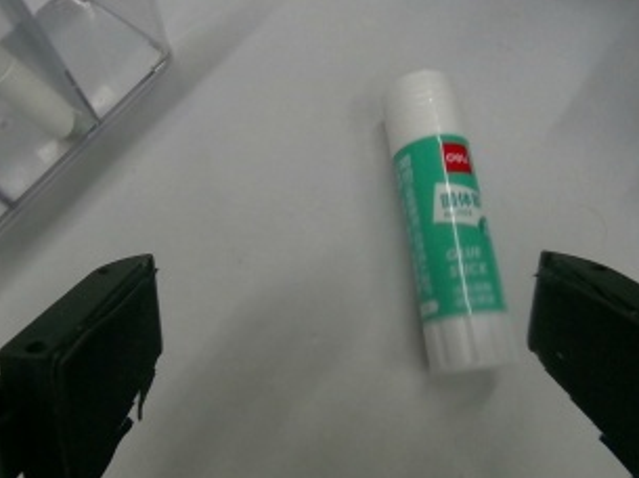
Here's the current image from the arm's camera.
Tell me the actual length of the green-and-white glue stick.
3.8 inches.
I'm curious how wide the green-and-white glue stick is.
0.9 inches.
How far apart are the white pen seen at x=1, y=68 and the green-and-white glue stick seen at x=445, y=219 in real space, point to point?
5.2 inches.
